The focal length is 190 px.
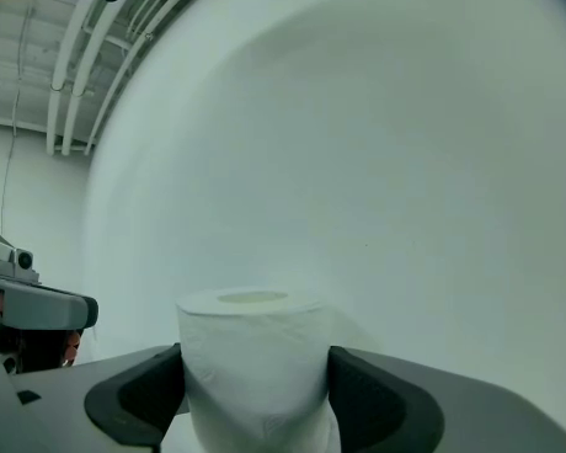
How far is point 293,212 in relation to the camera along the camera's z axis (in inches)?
6.30

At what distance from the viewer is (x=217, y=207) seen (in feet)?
0.681

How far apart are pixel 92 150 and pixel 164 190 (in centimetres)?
217.4

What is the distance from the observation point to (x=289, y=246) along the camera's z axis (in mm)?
156

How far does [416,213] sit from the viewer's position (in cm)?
11.7

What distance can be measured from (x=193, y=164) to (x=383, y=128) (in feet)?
0.773

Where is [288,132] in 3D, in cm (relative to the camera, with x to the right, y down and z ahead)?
(0.7, -9.2, 17.6)

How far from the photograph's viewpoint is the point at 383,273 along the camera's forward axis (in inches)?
4.71

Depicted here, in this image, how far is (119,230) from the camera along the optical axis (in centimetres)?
40.5

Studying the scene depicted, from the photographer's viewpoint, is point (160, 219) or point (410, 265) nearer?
point (410, 265)

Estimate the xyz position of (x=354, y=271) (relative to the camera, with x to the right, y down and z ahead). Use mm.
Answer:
(52, 31, 129)

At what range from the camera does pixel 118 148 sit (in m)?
0.572

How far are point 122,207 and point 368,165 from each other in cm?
58.9

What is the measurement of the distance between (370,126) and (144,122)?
1.938 feet

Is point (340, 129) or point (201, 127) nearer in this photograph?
point (340, 129)

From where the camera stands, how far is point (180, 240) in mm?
237

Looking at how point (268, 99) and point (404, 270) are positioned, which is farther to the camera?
point (268, 99)
